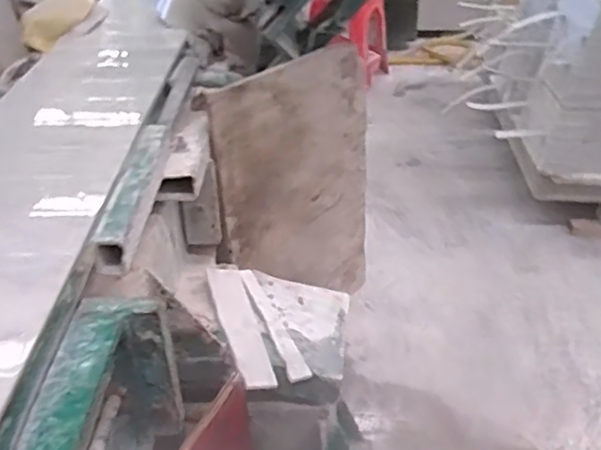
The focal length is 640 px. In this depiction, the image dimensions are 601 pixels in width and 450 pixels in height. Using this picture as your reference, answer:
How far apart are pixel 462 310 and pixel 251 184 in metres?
0.774

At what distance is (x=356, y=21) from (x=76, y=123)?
1732 millimetres

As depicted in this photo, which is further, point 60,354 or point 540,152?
point 540,152

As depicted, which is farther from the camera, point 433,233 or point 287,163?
point 433,233

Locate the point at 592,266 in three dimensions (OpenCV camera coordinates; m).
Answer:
(0.892, 0.127, 1.960)

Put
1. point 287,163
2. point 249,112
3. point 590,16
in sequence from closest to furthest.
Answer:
point 249,112 < point 287,163 < point 590,16

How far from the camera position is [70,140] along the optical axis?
4.284 ft

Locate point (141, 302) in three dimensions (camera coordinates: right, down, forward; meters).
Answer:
(-0.199, 0.097, 0.804)

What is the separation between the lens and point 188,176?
1133 mm

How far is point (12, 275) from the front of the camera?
802 millimetres

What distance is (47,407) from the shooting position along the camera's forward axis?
2.177ft

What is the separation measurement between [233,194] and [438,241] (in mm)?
1021

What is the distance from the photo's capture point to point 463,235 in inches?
85.56

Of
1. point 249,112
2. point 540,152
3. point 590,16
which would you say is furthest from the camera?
point 540,152

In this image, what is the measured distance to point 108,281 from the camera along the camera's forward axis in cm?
101.0

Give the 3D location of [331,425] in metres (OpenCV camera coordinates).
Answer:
(0.063, 0.412, 1.317)

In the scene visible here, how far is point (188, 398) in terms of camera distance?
3.930 ft

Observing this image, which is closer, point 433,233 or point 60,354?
point 60,354

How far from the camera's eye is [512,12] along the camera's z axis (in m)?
2.361

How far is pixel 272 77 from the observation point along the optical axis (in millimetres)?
1342

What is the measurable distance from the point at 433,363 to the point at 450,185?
0.906 metres

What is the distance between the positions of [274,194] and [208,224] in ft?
0.666

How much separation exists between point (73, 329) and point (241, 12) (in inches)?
43.29
